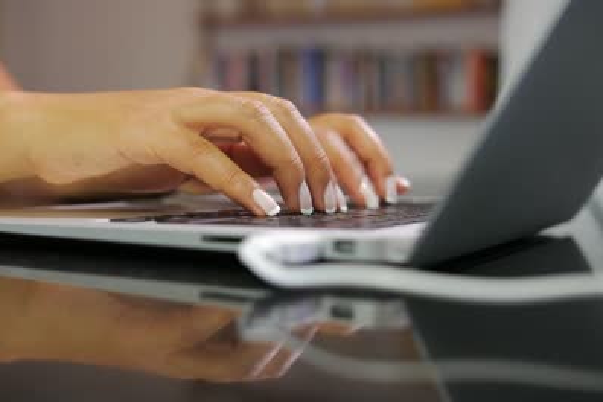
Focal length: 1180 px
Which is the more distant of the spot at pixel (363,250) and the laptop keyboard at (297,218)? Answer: The laptop keyboard at (297,218)
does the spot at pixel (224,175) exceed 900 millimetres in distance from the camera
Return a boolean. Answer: False
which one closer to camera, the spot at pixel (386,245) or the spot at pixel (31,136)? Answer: The spot at pixel (386,245)
